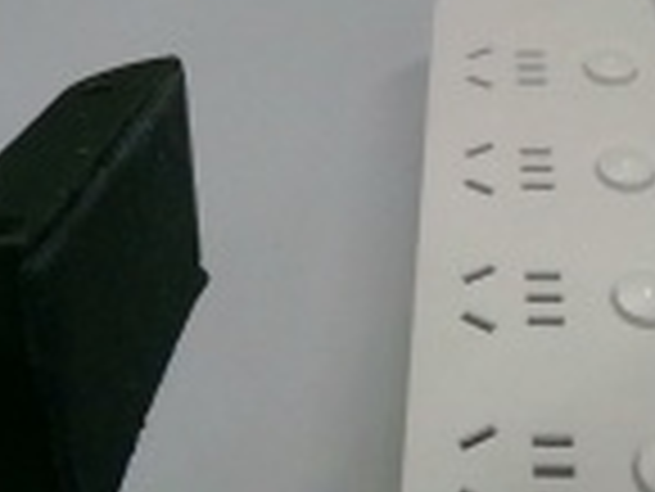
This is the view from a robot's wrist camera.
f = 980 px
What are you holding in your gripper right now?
Nothing visible

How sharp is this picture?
Slightly blurry and low resolution

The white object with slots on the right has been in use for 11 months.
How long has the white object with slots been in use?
11 months

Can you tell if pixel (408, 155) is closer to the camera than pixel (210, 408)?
no

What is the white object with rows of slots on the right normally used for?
It is used to plug in several electrical devices at once.

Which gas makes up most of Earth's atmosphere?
Nitrogen

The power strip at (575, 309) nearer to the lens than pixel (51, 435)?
no

